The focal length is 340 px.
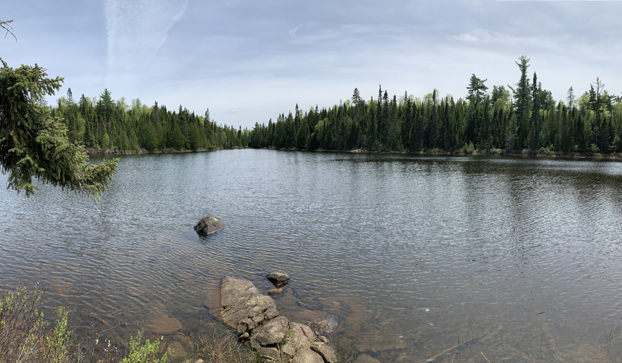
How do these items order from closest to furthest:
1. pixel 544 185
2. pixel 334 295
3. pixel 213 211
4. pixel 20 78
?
pixel 20 78 → pixel 334 295 → pixel 213 211 → pixel 544 185

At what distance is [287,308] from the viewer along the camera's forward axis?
12.1 metres

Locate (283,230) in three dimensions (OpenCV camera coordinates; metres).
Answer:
(-1.73, 3.11, 21.55)

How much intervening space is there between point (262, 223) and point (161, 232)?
251 inches

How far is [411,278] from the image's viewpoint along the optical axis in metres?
14.7

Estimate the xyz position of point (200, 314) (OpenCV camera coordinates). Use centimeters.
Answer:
(-375, 449, 1149)

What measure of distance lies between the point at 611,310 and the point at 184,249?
18.5 m

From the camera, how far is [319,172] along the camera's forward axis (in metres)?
57.8

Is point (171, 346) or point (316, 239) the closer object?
point (171, 346)

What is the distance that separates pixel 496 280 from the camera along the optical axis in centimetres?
1464

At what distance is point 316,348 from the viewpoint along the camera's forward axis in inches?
364

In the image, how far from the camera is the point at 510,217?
25609mm

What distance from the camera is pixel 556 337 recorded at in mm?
10492

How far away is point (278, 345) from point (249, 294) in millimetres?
3358

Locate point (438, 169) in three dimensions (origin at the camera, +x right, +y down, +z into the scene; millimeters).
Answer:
(23946, -2336, 63812)

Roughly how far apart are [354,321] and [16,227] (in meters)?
22.2

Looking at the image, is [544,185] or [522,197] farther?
[544,185]

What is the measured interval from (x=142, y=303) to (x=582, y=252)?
2156cm

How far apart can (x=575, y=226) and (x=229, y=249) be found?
22962 mm

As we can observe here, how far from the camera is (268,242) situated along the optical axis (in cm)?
1938

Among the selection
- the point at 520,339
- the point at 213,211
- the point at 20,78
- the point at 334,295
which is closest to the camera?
the point at 20,78

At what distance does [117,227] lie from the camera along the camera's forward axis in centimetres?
2188

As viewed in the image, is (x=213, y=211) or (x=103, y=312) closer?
(x=103, y=312)
